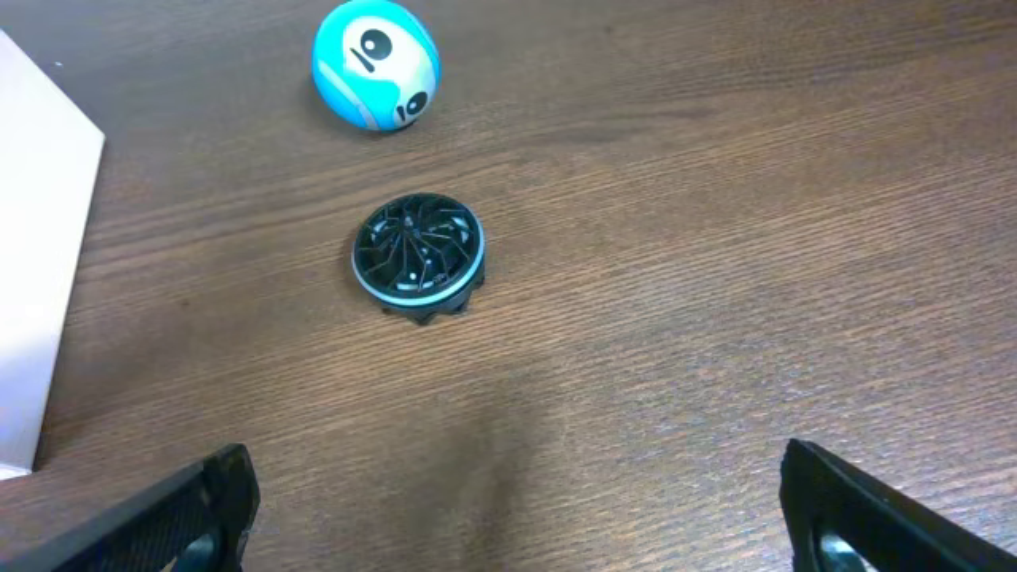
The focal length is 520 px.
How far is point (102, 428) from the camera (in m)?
0.200
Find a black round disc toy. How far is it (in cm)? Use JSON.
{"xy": [418, 247], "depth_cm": 20.2}
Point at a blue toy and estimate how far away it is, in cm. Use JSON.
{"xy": [375, 65], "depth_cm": 22.6}
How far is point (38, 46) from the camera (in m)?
0.340
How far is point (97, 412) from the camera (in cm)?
20.4
